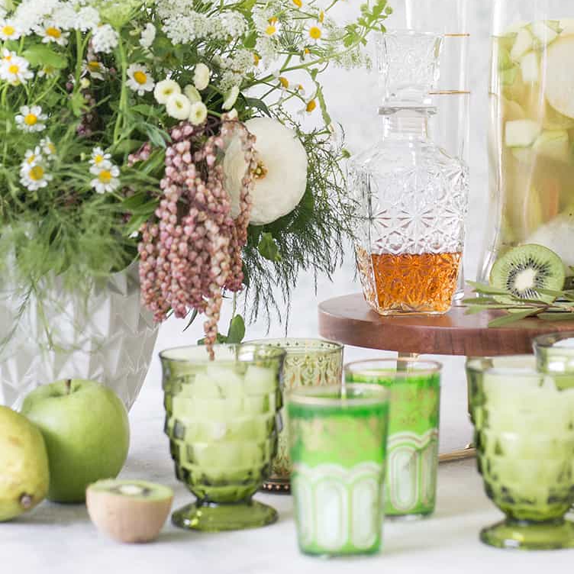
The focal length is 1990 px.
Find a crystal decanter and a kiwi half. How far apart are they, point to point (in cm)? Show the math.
Crystal decanter: at (408, 191), depth ~ 150.7 cm
Kiwi half: at (129, 508), depth ~ 126.4 cm
Offset in the image plane ~ 26.3 cm
Depth offset = 150.7 - 126.4 = 24.3 cm
Straight-line distance = sqrt(offset in the image plane**2 + depth offset**2) = sqrt(26.3**2 + 24.3**2) = 35.8 cm
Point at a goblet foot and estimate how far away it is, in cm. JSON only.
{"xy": [534, 535], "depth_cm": 125.4}
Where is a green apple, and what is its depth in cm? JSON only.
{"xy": [79, 434], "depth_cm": 133.0}
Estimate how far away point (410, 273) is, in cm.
150.5
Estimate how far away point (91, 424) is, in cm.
133.6
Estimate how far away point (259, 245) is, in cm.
149.7
